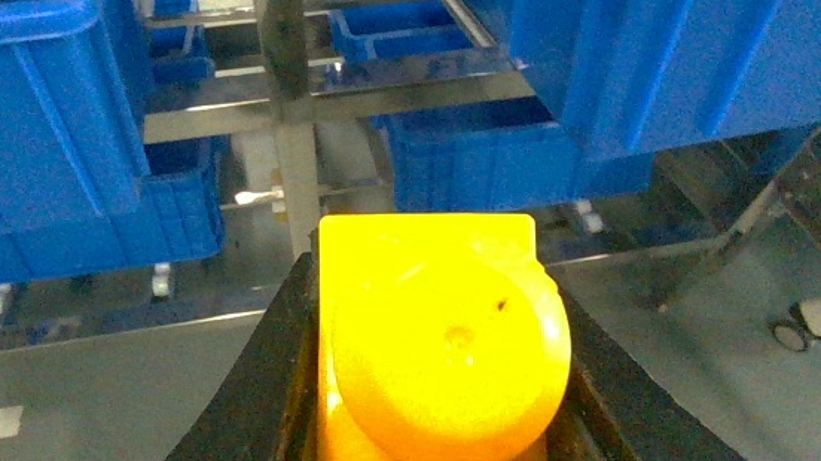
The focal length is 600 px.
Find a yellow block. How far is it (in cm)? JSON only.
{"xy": [442, 353], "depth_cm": 6.8}
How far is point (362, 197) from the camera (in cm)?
129.4
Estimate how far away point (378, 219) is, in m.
0.083
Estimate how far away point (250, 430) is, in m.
0.062
